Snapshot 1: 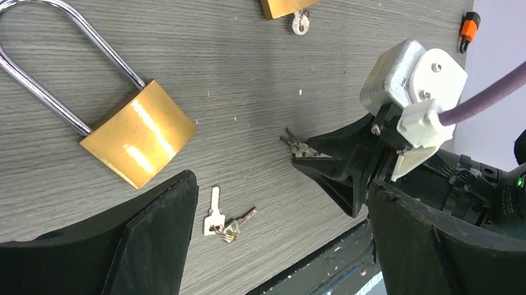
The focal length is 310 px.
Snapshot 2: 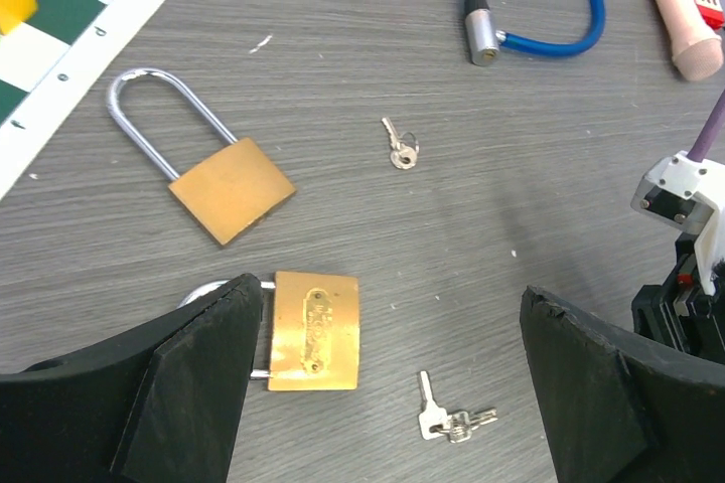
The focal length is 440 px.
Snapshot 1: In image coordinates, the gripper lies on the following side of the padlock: right.
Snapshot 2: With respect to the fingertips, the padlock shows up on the left side of the frame.
